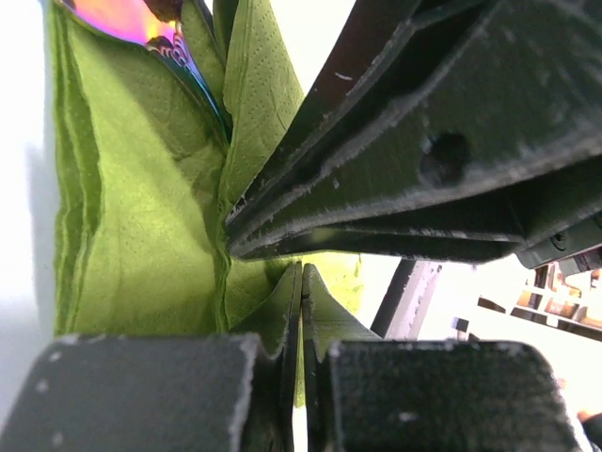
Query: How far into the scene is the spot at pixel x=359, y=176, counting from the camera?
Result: 6.8 centimetres.
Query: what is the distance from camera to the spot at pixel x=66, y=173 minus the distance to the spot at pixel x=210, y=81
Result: -2.6 centimetres.
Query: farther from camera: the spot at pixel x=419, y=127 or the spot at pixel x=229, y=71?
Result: The spot at pixel x=229, y=71.
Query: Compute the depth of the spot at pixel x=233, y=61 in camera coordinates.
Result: 9.8 centimetres.
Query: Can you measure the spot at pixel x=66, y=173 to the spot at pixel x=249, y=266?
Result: 6.4 centimetres.
